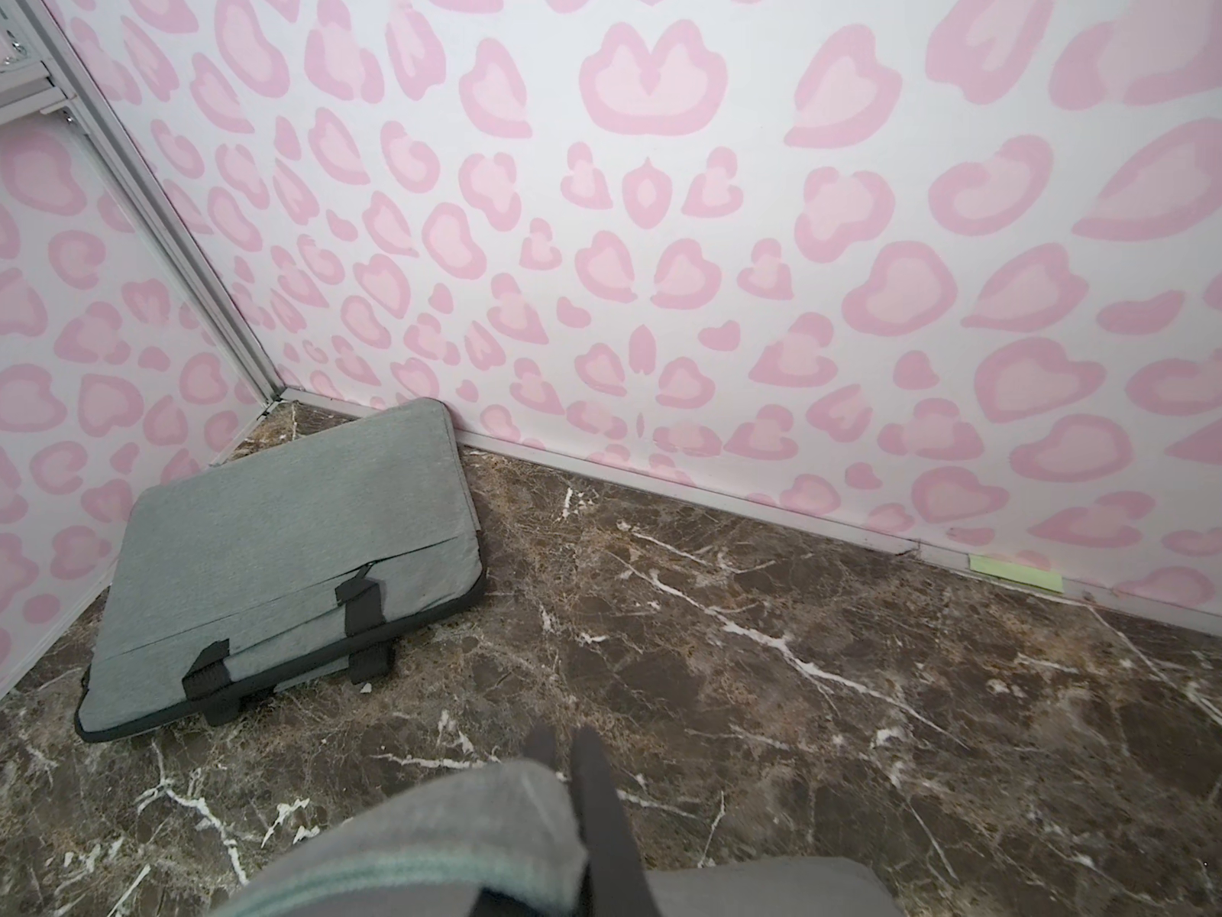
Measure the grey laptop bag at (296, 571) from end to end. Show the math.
Actual size ≈ 39.3 cm
Edges: (98, 637), (474, 513)
Apparent size = √((474 - 98)² + (637 - 513)²) = 396 px
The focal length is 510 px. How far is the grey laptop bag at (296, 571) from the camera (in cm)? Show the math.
Distance = focal length × actual size / apparent size = 510 × 39.3 / 396 = 50.6 cm
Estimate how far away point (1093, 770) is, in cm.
39.1
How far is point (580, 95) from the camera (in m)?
0.379
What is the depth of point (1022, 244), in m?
0.335
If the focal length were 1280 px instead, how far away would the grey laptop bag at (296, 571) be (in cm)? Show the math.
Distance = focal length × actual size / apparent size = 1280 × 39.3 / 396 = 127.0 cm
